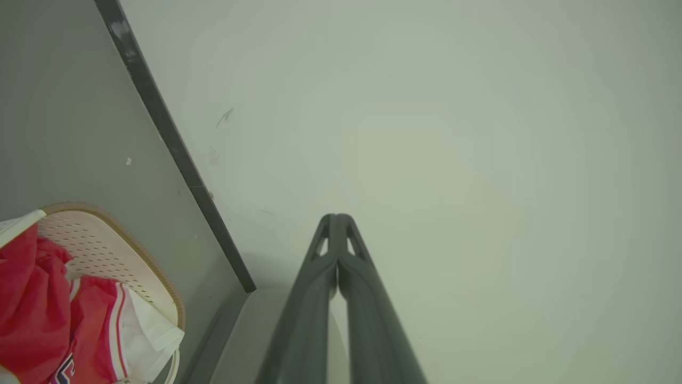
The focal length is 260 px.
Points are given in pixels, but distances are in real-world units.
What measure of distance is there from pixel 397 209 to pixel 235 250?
18.94 inches

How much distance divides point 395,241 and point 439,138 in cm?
29.1

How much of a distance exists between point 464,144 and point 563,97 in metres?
0.180

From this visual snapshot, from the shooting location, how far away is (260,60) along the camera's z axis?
47.3 centimetres

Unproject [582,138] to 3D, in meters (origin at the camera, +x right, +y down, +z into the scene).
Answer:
(0.461, -0.092, 0.468)

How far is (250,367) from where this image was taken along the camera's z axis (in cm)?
50.5

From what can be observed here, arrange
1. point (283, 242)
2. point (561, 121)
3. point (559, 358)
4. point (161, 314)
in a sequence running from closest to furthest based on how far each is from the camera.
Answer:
point (161, 314) < point (561, 121) < point (283, 242) < point (559, 358)

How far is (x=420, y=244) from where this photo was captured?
2.196ft

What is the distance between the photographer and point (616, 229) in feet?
1.838

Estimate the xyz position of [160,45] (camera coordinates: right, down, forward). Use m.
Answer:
(-0.338, -0.269, 0.470)

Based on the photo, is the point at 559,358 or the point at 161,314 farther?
the point at 559,358

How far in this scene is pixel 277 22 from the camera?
0.437 m

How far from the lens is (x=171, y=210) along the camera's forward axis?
1.916 feet

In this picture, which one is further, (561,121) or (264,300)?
(264,300)

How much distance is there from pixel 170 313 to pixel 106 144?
32.0 centimetres

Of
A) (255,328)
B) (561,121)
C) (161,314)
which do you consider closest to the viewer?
(161,314)

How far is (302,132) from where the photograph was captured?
54.1cm

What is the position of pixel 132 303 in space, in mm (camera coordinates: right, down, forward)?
(-317, 179, 381)

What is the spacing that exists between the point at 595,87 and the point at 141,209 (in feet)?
2.864

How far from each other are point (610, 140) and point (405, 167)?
15.22 inches

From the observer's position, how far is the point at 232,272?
2.579ft

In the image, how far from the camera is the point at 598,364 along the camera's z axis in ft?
2.725
